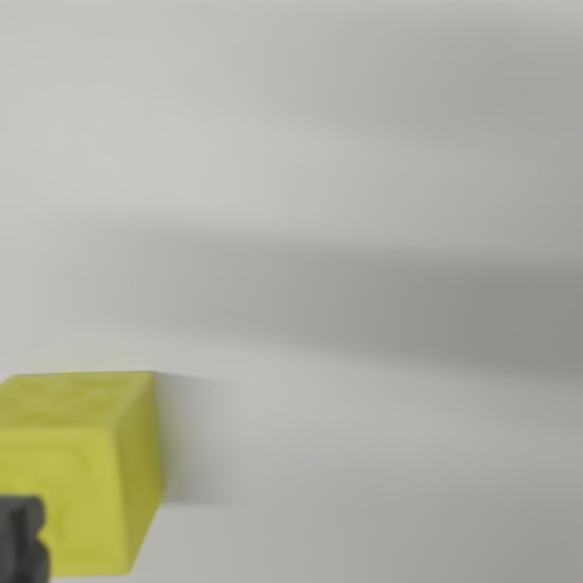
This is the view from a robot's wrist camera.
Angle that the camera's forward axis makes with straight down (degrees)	12
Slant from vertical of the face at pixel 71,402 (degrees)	2
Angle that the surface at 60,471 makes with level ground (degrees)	1
